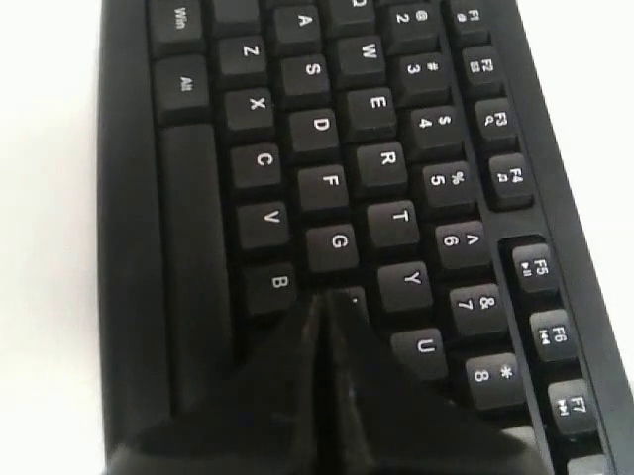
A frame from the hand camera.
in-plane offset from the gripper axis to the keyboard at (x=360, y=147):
right by 1 cm, then up by 4 cm
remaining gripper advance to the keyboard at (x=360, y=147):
5 cm
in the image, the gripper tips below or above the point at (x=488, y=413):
above
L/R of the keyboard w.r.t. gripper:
right
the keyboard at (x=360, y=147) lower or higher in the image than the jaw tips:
higher
